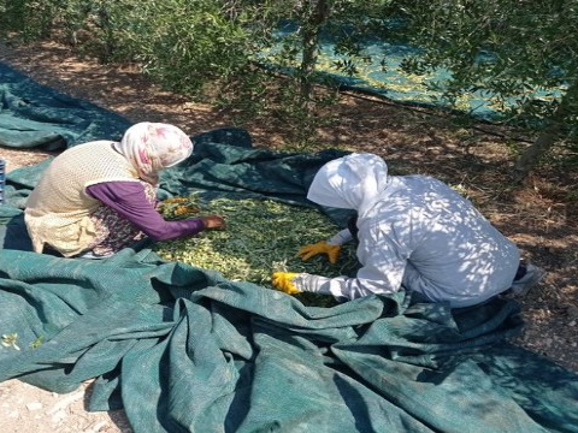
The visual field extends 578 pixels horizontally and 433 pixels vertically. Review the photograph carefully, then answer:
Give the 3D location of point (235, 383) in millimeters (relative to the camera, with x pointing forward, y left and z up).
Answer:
(3173, 253, -787)

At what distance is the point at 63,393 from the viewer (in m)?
3.25

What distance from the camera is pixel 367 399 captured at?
308 cm

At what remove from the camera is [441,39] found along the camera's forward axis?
493 cm

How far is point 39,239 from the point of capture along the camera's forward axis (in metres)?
4.08

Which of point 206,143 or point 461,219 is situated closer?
point 461,219

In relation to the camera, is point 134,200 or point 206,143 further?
point 206,143

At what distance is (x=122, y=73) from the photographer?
8.44m

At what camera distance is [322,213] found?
487 cm

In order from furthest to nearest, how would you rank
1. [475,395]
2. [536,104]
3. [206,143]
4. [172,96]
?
[172,96]
[206,143]
[536,104]
[475,395]

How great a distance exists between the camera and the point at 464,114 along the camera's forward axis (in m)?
5.67

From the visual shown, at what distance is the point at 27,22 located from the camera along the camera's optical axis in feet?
28.1

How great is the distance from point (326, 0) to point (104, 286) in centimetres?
304

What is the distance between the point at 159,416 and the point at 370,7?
3.91m

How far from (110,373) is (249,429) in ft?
2.96

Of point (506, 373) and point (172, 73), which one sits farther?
point (172, 73)

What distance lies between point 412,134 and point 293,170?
1.86 m

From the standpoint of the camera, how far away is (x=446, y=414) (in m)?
2.96

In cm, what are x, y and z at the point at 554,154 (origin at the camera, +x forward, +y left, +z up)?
(541, -210, 49)

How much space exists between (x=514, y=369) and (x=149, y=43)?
3906 mm

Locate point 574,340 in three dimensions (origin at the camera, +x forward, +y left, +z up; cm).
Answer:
(371, -155, -68)

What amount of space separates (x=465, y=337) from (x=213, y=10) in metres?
3.20

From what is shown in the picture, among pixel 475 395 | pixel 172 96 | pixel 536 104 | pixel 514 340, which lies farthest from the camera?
pixel 172 96
